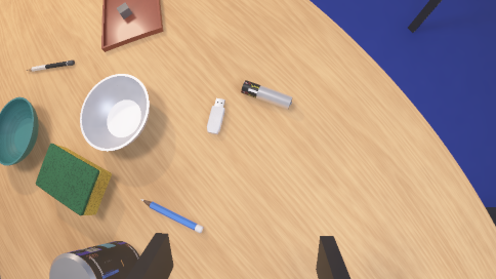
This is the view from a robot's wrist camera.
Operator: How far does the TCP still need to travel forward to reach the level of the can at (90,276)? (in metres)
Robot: 0.061m ahead.
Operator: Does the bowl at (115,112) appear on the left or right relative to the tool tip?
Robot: I'd say left.
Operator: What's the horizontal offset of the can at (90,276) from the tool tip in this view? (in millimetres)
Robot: Looks like 152mm to the left.
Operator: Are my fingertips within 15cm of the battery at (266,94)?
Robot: No.
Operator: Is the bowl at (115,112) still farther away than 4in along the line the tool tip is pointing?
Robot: Yes.
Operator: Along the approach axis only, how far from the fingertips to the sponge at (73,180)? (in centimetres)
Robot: 17.4cm more.
